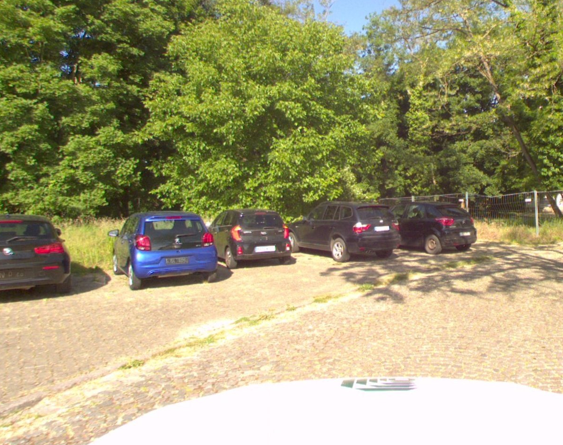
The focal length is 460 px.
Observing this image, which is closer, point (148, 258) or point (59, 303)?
point (59, 303)

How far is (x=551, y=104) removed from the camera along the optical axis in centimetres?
1708

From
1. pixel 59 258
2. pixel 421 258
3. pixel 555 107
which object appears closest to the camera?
pixel 59 258

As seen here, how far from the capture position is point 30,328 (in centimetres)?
686

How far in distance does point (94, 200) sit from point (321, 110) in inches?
401

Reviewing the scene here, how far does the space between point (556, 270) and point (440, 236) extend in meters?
4.19

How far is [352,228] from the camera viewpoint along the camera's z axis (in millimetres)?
12143

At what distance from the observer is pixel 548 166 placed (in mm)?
18469

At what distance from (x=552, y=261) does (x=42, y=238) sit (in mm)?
11194

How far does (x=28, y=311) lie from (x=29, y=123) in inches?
553

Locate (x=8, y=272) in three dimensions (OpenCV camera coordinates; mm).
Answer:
(-4212, 764, 8374)

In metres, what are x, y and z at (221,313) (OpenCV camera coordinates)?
(-0.81, 1.34, 7.24)

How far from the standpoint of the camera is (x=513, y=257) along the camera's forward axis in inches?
478

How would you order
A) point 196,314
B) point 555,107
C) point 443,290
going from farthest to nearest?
1. point 555,107
2. point 443,290
3. point 196,314

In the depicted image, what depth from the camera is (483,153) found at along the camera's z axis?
34834 mm

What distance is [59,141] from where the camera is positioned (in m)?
23.5

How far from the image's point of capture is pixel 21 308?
825 cm

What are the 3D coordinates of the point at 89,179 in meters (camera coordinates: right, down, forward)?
(-7.48, -1.75, 20.46)

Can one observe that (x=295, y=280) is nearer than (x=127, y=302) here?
No

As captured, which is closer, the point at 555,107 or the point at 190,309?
the point at 190,309

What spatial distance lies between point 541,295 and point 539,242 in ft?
34.0

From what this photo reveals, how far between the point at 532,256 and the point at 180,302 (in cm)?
972

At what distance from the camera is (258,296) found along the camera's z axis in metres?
8.36
